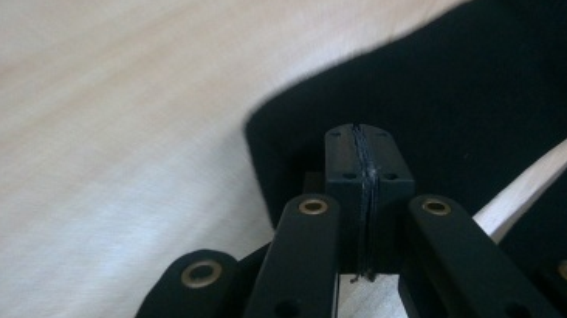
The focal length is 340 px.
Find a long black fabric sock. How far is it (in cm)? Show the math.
Pixel: (479, 90)
Opposite edges: (425, 27), (512, 177)
Span in the image = sqrt((512 - 425)^2 + (177 - 27)^2) = 173 px
Real span ≈ 8.1 cm
Distance from the camera = focal length * real span / span in the image = 340 * 8.1 / 173 = 15.9 cm
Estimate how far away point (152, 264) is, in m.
0.114
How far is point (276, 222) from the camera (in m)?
0.122
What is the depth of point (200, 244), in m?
0.118
